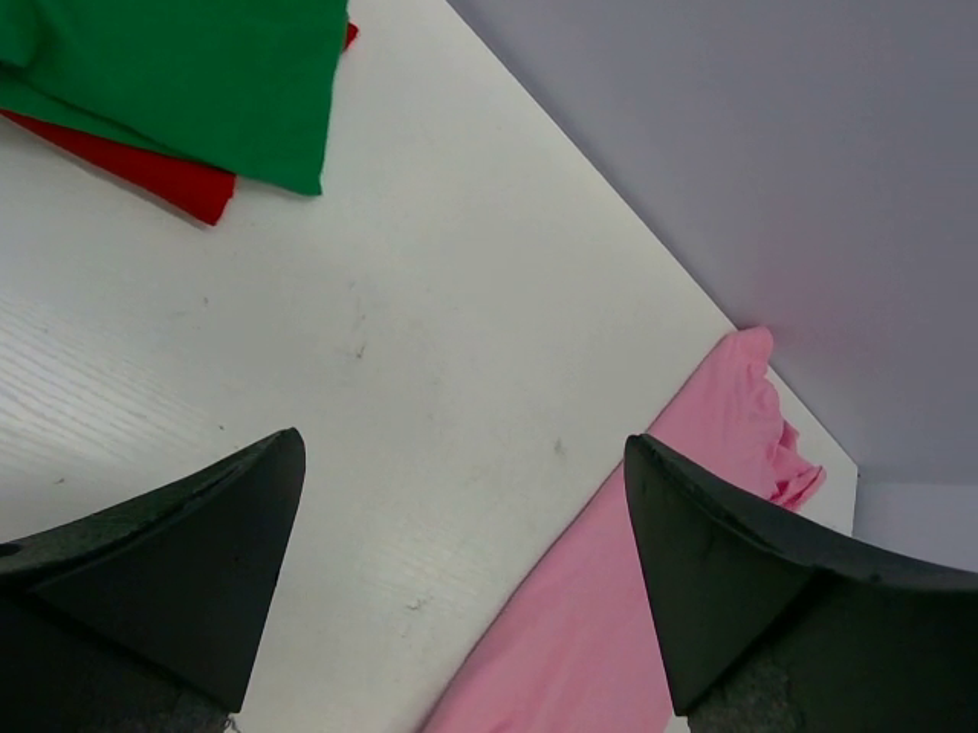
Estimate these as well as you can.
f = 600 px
Query: Is the green shirt near (184,75) less than 52 cm from where the fingers end?
Result: yes
Query: How big is the sideways gap from the hand to the red shirt near (168,176), and which way, in centimetres? Round it. Number only. Use signs: + is right.
Result: -16
Query: Along the approach axis only, how far from the fingertips to the red shirt near (168,176), in centimetres? Round it. Number only.
Result: 18
